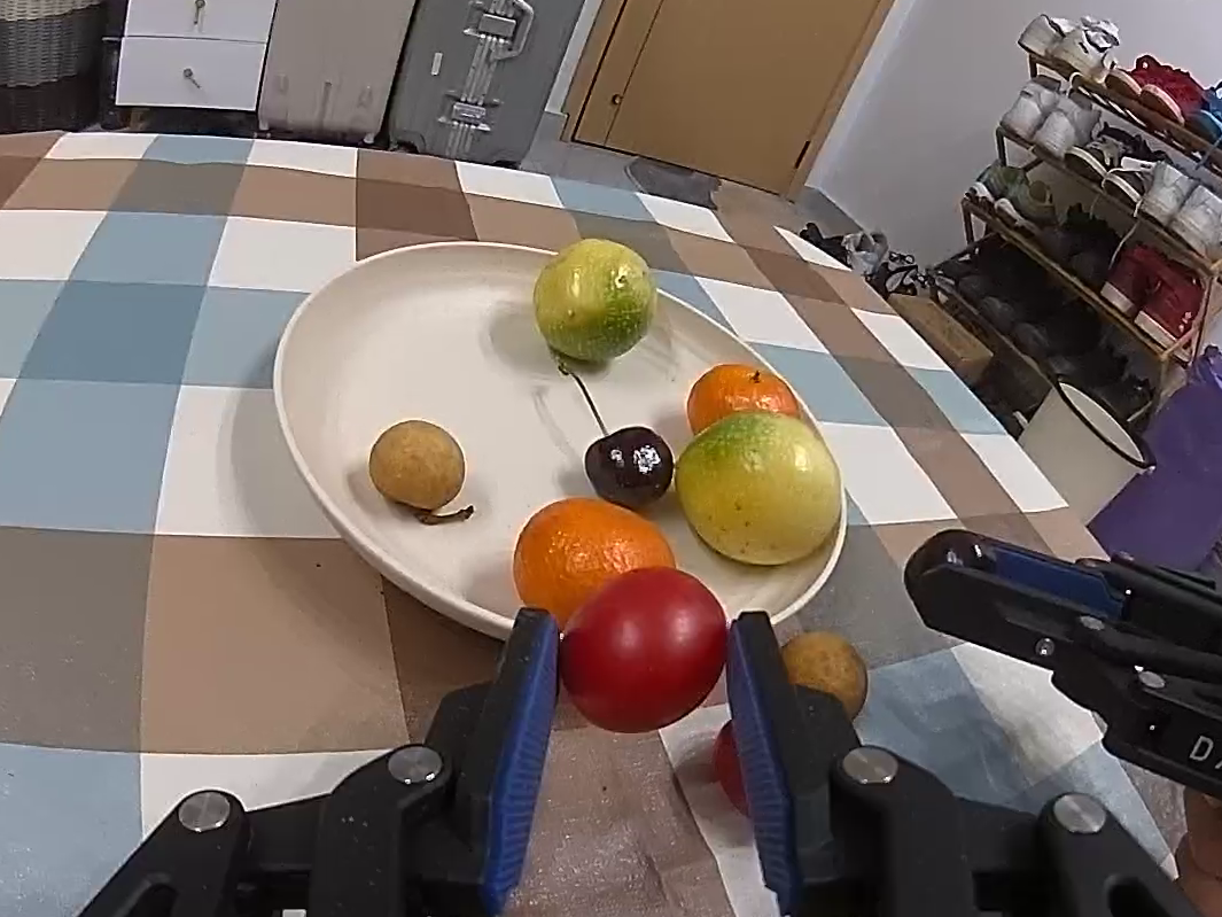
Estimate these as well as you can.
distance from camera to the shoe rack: 1417mm
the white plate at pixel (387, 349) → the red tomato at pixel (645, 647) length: 201mm
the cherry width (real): 31mm
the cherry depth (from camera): 249mm
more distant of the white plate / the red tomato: the white plate
